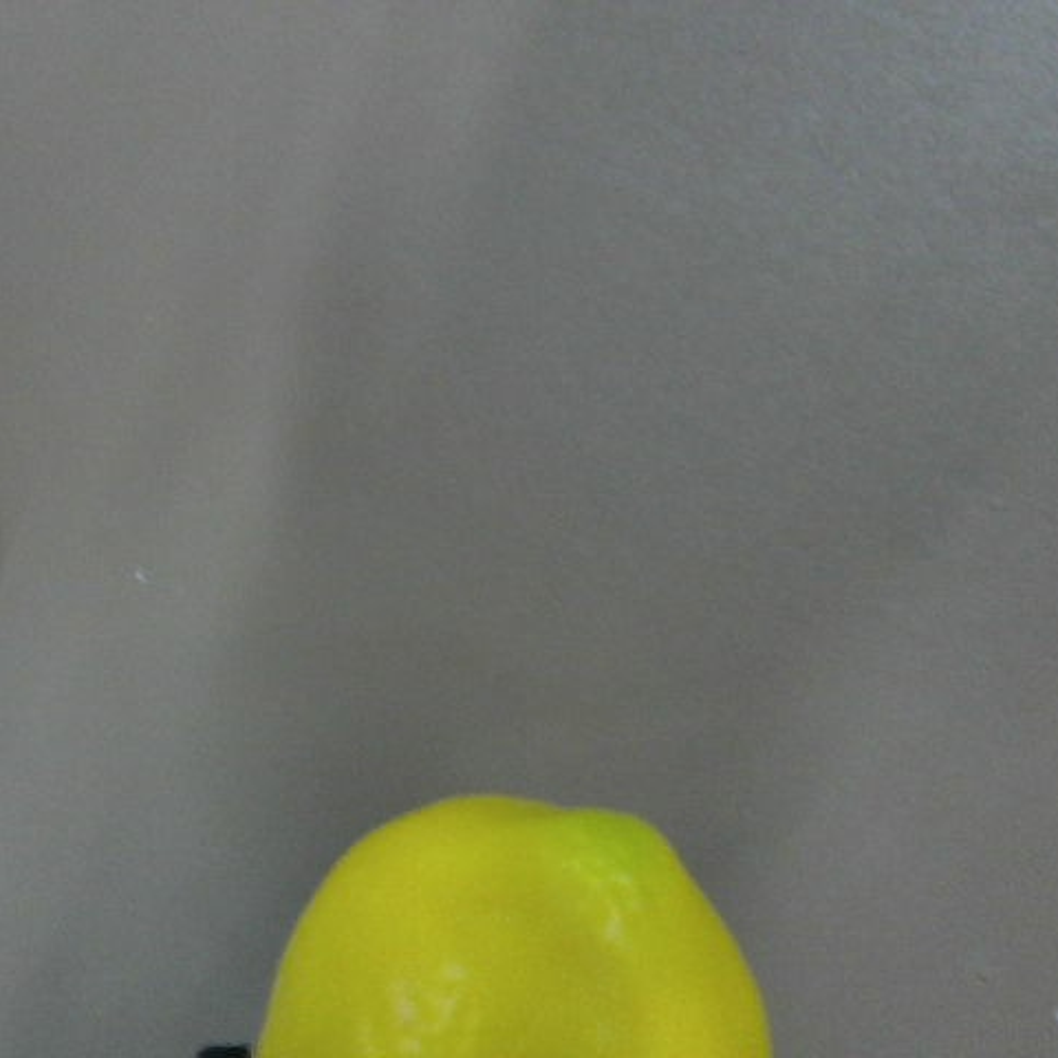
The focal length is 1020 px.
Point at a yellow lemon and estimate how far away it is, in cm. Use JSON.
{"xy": [490, 926], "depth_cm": 14.0}
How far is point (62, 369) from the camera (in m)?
0.253
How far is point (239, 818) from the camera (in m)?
0.255
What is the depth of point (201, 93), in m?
0.237
